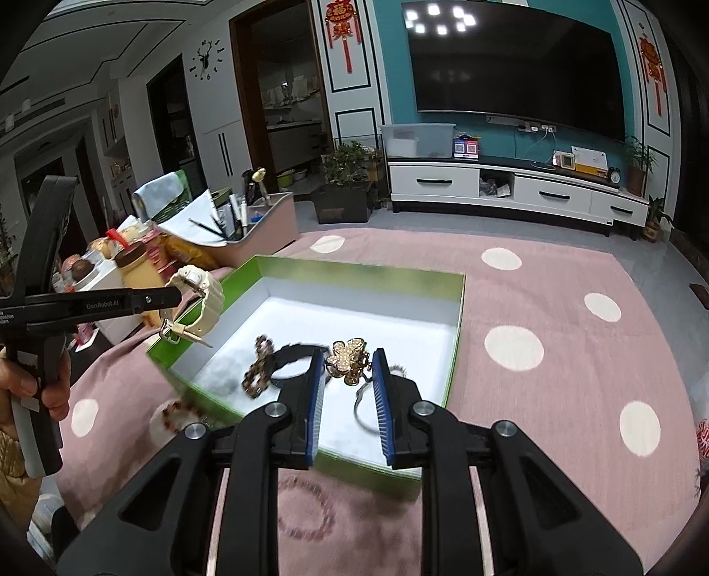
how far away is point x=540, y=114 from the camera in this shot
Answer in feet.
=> around 4.1 feet
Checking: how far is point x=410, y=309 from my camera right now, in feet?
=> around 1.0 feet
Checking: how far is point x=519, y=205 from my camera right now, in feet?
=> around 4.8 feet
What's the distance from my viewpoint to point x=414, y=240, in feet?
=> around 1.6 feet
